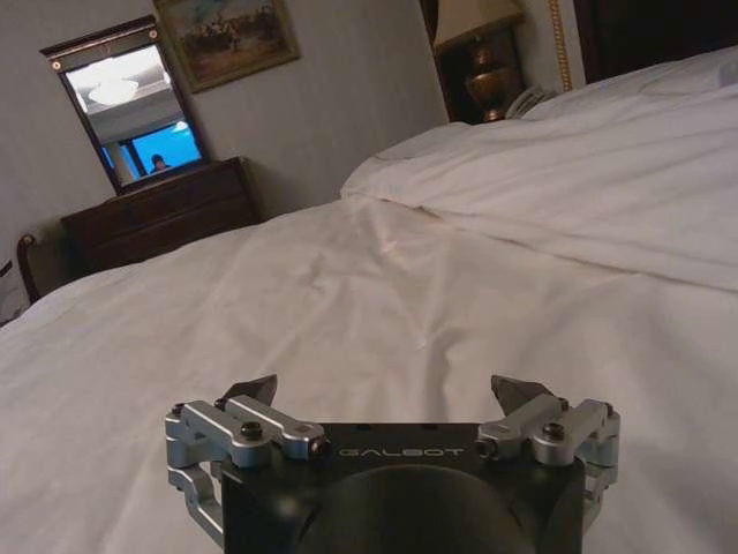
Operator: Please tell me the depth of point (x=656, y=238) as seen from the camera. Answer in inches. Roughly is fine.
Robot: 13 in or so.
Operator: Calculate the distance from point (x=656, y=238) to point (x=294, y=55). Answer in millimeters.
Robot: Just about 3241 mm.
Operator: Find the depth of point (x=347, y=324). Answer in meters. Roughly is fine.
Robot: It's about 0.47 m away.
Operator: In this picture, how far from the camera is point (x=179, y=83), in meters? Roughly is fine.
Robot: The camera is 3.03 m from point (x=179, y=83).
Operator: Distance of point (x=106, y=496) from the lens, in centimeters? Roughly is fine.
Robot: It's 32 cm away.
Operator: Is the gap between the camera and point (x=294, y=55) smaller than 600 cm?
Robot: yes
